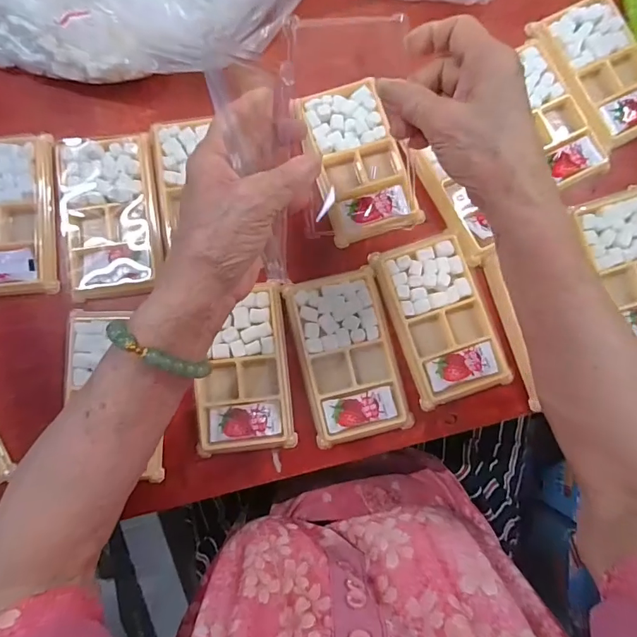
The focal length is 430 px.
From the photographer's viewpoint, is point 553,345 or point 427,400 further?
point 427,400

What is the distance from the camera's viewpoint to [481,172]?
0.800ft

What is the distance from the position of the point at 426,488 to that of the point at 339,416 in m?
0.162

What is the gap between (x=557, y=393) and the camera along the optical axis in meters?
0.279

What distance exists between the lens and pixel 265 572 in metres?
0.323

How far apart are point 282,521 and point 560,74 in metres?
0.461

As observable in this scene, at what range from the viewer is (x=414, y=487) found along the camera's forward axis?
0.442 metres

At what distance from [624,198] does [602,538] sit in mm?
276

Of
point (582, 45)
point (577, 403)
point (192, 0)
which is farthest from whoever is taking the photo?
point (582, 45)

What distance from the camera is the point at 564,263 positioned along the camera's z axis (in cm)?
24.6

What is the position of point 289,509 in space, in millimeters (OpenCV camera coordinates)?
(-28, 186, 425)

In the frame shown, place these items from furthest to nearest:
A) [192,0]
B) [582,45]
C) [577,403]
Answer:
1. [582,45]
2. [192,0]
3. [577,403]

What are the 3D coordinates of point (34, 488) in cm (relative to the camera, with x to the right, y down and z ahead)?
(-16.4, 9.8, 25.0)

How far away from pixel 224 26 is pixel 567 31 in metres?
0.303

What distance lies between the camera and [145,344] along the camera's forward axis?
242mm

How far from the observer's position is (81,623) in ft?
0.790

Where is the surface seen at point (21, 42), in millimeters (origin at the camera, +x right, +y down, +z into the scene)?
(-245, -227, 358)

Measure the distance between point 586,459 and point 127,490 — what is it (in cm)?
30.1

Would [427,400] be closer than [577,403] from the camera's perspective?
No

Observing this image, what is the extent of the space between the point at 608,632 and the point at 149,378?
0.920 feet

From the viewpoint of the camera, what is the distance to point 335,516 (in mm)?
403

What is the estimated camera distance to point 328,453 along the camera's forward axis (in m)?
0.363
